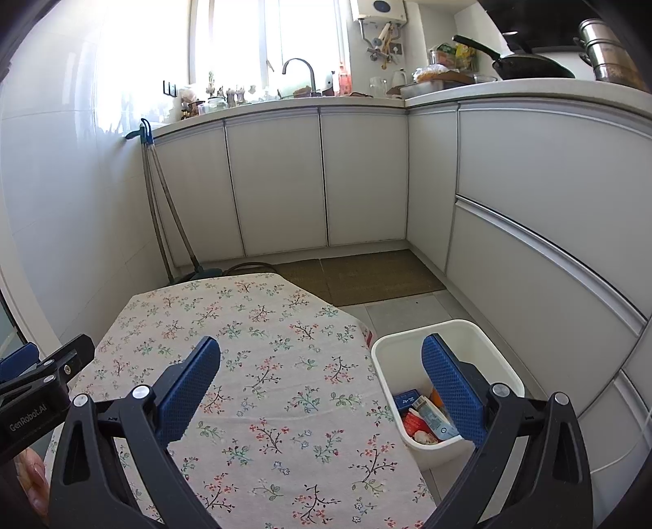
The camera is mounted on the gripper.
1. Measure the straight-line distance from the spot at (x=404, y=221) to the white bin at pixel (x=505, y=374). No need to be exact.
Approximately 981 millimetres.
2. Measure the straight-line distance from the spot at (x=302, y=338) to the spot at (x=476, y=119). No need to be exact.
Approximately 753 millimetres.
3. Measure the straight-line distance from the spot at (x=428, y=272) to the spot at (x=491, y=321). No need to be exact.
Approximately 481 millimetres.
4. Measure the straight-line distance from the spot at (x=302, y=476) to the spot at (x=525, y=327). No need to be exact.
Approximately 617 millimetres.
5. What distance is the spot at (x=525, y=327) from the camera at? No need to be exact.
It's 479 millimetres away.
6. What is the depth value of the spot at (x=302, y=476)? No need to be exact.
Estimated at 223 millimetres.
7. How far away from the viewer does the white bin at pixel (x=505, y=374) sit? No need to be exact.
Around 309 millimetres.
